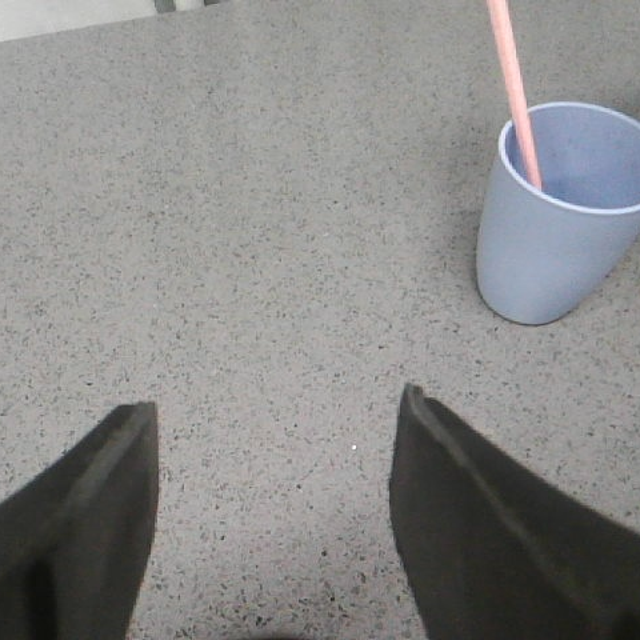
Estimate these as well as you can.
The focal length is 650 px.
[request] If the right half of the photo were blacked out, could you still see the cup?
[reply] No.
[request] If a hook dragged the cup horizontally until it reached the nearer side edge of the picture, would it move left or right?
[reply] Right.
